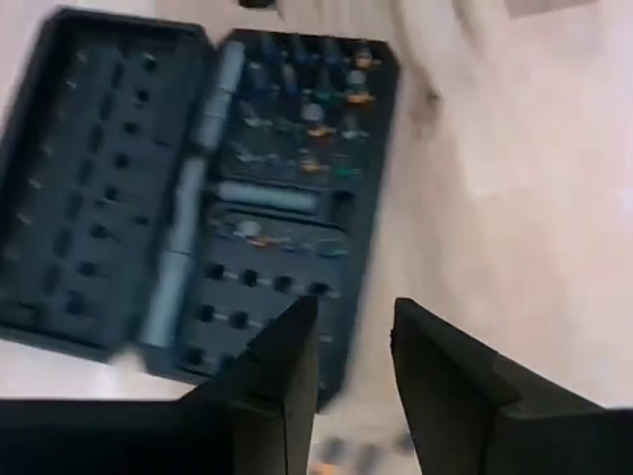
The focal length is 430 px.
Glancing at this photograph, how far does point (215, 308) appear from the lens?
18.1 cm

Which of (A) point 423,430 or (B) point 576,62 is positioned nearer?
(A) point 423,430

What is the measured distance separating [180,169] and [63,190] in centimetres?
5.9

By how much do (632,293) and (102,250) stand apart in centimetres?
23.1

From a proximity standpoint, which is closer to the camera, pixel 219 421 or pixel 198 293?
pixel 219 421

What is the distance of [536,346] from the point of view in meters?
0.18

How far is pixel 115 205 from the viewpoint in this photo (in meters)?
0.19

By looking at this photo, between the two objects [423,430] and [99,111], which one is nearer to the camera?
[423,430]

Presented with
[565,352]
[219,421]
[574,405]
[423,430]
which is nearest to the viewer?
[219,421]

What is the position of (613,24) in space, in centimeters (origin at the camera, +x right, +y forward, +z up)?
(14.5, 21.2, 10.4)

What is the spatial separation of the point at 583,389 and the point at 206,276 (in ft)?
0.53

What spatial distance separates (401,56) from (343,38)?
3.2 centimetres

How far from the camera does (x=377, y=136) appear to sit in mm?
191

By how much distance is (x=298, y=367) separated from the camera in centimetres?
6.8

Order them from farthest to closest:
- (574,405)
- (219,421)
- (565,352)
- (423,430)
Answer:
(565,352), (423,430), (574,405), (219,421)

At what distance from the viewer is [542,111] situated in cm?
20.4

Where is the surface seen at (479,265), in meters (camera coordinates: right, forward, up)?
(0.071, 0.189, -0.012)

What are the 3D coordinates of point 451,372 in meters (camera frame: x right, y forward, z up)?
(0.021, 0.066, -0.021)

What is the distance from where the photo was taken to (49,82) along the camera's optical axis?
21.8 centimetres

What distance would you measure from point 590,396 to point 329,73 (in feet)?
0.58

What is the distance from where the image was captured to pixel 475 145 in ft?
0.66

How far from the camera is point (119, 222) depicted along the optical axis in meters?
0.19

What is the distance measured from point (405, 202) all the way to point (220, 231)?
84 millimetres
